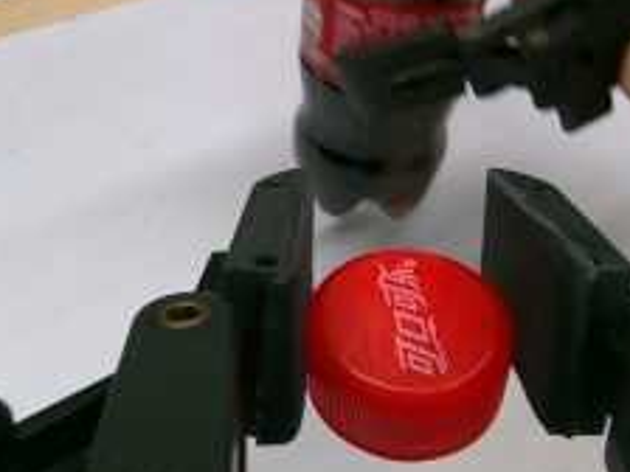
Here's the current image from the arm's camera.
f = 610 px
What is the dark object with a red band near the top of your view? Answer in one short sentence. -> It is a plastic bottle of dark liquid that looks like cola.
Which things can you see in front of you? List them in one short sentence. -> I can see a red bottle cap, a bottle of dark liquid with a red label, black gripper jaws and a white surface.
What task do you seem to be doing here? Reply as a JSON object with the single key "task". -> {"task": "handling a bottle cap with one gripper while another gripper is at the bottle"}
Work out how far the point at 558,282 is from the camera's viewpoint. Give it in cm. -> Approx. 8.3 centimeters.
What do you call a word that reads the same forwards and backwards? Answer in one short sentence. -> A word that reads the same in both directions is called a palindrome.
